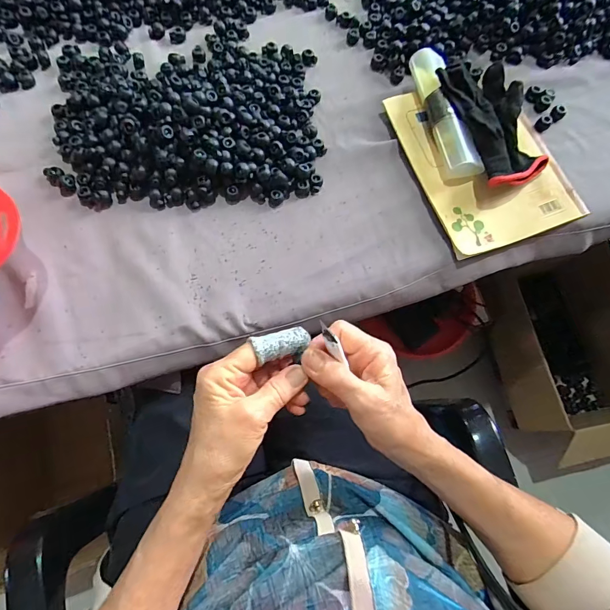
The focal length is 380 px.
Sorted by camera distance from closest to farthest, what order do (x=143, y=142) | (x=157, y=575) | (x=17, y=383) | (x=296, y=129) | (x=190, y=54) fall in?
(x=157, y=575) < (x=17, y=383) < (x=143, y=142) < (x=296, y=129) < (x=190, y=54)

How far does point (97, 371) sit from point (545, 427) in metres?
0.77

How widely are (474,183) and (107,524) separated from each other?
1.732 ft

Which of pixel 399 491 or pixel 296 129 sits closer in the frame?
pixel 399 491

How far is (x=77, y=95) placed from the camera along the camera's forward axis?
16.20 inches

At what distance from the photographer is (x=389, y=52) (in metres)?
0.46

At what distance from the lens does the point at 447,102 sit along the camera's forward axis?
0.41 meters

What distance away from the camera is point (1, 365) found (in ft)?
1.10

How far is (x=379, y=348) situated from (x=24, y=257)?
34.9 centimetres

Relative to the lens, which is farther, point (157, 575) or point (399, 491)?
point (399, 491)

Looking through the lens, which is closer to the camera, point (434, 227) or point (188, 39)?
point (434, 227)

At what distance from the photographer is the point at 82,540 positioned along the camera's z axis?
37.2cm

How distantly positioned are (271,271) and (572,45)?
458mm

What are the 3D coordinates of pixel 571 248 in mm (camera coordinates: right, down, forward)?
(283, -60, 402)

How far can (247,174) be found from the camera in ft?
1.27

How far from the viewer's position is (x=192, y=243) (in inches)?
15.12

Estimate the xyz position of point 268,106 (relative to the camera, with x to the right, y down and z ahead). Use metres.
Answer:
(-0.040, -0.218, 0.416)

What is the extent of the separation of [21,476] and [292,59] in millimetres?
812

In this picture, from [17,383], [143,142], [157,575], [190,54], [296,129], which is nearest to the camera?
[157,575]

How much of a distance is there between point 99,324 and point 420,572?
1.083 feet

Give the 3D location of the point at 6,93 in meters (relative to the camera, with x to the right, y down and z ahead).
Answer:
(-0.337, -0.239, 0.430)

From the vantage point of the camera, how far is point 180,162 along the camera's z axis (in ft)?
1.25

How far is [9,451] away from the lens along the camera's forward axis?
2.200 ft
